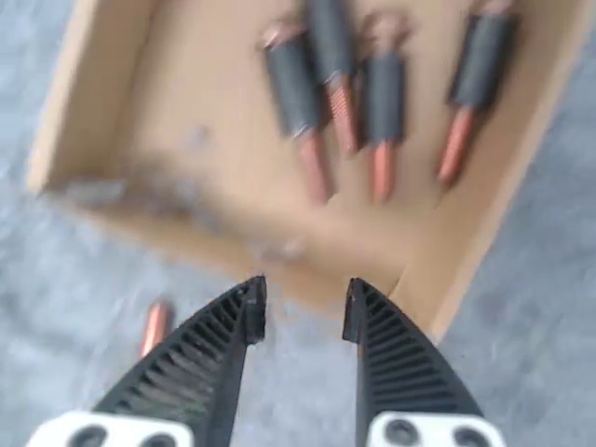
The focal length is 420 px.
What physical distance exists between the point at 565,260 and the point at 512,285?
27 mm

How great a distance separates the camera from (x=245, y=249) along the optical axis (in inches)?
7.69

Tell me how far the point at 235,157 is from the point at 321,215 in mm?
48

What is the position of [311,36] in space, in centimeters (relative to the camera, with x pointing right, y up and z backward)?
(0.7, 7.8, -18.0)

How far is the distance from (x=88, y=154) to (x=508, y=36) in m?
0.182

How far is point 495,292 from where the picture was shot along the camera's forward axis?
20.2 cm

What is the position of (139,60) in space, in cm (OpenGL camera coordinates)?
(-6.8, 7.0, -18.7)

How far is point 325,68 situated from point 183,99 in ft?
0.211

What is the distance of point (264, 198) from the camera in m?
0.197

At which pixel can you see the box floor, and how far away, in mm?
(187, 103), 190 mm

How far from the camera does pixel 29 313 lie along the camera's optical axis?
202mm

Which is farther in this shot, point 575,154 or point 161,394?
point 575,154

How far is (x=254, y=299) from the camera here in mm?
116

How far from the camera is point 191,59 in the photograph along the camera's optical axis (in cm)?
18.7

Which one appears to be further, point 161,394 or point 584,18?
point 584,18

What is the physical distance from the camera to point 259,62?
188 millimetres

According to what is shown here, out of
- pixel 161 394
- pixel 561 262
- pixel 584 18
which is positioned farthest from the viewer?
pixel 561 262

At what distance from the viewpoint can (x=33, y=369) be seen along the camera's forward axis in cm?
20.8
